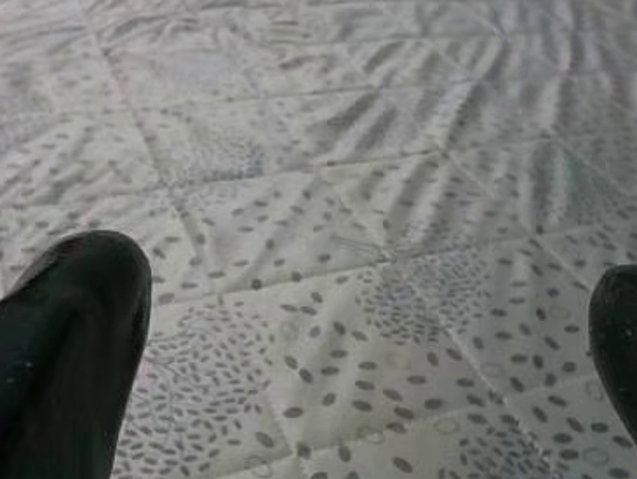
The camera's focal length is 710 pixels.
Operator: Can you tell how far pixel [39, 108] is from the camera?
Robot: 484mm
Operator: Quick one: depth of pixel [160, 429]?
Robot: 287mm
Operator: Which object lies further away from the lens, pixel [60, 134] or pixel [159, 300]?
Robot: pixel [60, 134]
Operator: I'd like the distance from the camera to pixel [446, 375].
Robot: 325mm
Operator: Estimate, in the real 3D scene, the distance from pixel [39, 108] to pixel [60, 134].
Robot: 40mm
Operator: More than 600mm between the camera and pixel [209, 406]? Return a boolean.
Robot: false
